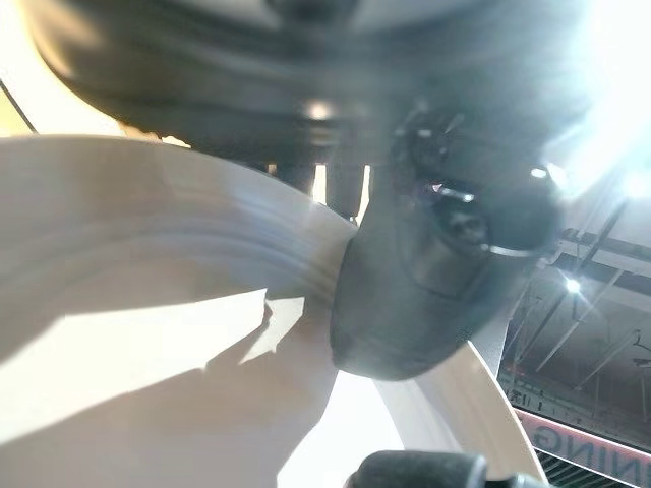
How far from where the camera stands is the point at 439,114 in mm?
100

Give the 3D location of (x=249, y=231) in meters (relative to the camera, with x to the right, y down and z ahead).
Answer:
(-0.024, -0.007, 0.084)

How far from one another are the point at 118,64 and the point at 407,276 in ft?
0.298

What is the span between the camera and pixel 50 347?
0.061 metres

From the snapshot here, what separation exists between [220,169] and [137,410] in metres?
0.057

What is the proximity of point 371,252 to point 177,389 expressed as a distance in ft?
0.193

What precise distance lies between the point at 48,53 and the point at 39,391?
0.264 ft

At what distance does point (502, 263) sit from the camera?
72mm

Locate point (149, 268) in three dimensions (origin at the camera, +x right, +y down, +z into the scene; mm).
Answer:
(-45, 3, 74)

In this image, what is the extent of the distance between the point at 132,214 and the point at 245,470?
0.064 m

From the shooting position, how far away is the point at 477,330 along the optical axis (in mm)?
80

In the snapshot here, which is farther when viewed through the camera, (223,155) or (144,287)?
(223,155)

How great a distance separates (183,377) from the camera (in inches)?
3.08

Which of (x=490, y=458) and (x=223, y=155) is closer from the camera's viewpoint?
(x=490, y=458)

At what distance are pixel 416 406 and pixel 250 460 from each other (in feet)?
0.157

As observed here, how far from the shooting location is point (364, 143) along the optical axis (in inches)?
4.09

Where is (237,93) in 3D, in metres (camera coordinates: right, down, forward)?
(-0.029, -0.047, 0.089)

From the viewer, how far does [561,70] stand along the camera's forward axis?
0.103 m

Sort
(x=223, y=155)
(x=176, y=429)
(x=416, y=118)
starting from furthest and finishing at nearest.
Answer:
(x=223, y=155) → (x=416, y=118) → (x=176, y=429)

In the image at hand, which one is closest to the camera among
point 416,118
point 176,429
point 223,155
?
point 176,429

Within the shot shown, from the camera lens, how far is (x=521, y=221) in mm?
79

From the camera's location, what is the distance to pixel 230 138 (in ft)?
0.321
